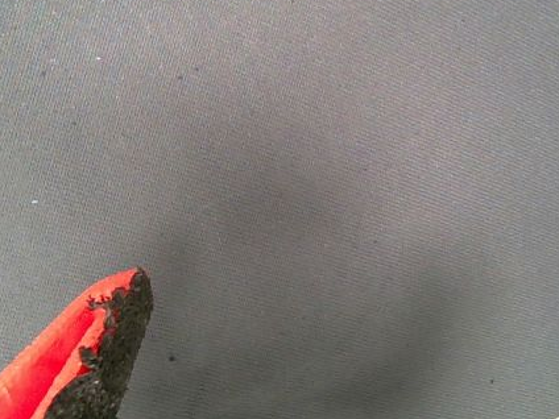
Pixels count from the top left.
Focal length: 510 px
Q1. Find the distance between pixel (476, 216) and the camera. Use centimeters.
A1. 16.6 cm.

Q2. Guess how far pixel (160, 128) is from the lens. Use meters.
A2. 0.143 m.

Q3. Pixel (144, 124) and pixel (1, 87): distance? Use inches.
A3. 1.4 in.

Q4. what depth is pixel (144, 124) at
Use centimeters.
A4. 14.2 cm.

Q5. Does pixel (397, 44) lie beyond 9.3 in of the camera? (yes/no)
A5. No.

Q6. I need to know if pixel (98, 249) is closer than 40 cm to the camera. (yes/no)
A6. Yes.

